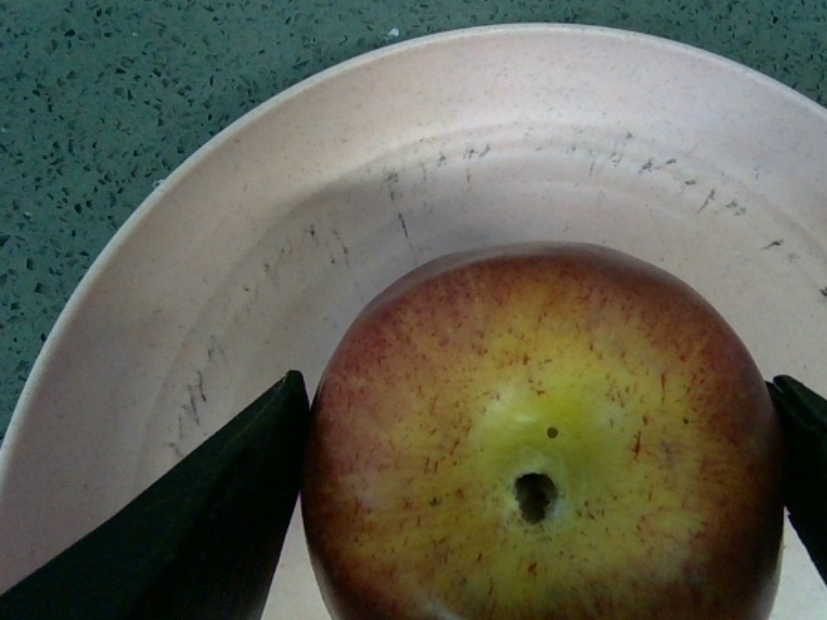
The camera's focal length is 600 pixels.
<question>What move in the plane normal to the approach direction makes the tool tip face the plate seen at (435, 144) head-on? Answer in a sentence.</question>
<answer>Getting the TCP in line with the plate seen at (435, 144) takes 1.9cm left and 2.2cm up.</answer>
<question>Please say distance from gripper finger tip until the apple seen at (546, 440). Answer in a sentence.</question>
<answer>From the end effector fingertips to the apple seen at (546, 440) it is 3.0cm.</answer>
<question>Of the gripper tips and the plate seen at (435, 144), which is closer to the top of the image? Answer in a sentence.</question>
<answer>The plate seen at (435, 144) is nearer the top of the image than the gripper tips.</answer>
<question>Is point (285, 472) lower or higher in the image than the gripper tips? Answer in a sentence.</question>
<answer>Point (285, 472) is lower in the image.</answer>
